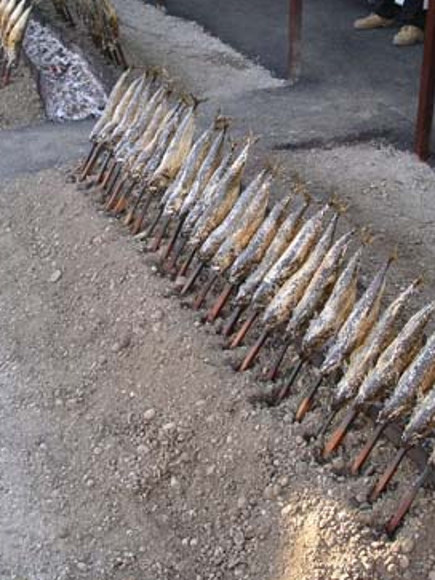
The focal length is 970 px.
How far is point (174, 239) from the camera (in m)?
4.04
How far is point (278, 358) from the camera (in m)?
3.37
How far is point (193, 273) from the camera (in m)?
3.87
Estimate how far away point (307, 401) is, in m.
3.17
